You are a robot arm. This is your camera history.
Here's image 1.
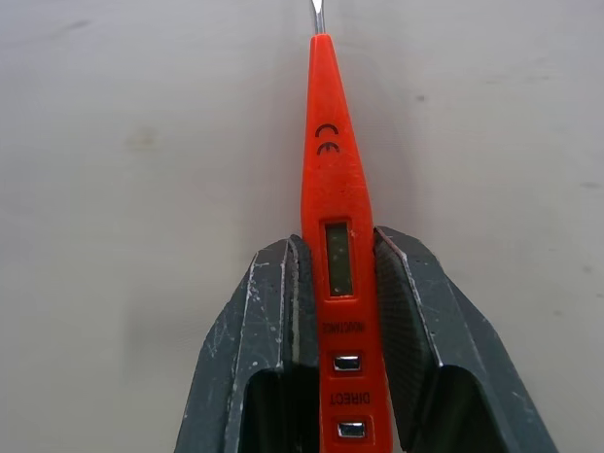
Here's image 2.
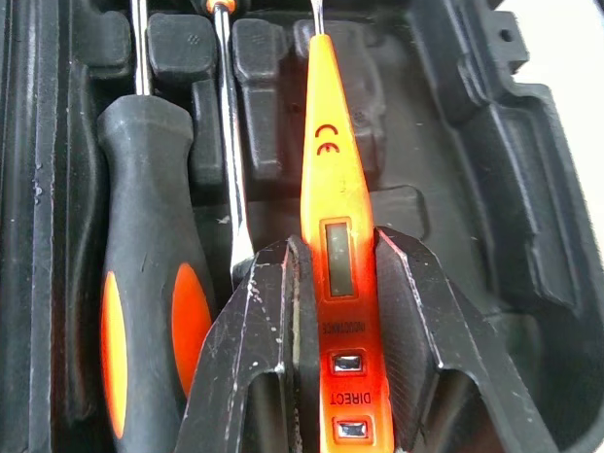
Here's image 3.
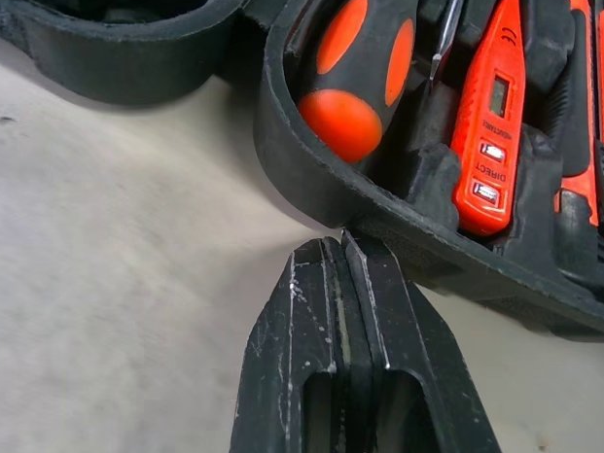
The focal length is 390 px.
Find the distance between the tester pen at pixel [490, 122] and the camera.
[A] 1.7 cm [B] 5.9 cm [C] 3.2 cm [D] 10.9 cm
D
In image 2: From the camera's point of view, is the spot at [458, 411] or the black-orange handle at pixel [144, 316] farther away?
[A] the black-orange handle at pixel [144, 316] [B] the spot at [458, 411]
A
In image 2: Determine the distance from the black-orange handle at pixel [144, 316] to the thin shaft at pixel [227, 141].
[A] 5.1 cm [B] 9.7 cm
A
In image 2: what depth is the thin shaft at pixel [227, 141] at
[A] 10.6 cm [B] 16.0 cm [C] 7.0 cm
A
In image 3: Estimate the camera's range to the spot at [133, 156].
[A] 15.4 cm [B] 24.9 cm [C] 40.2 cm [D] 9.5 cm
D
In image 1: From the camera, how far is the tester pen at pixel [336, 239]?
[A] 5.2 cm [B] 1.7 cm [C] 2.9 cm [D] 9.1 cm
D
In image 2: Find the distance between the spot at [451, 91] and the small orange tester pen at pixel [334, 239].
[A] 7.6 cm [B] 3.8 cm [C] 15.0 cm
A
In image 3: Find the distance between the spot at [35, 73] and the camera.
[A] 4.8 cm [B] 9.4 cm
B
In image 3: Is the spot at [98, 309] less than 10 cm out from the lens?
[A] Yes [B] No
A
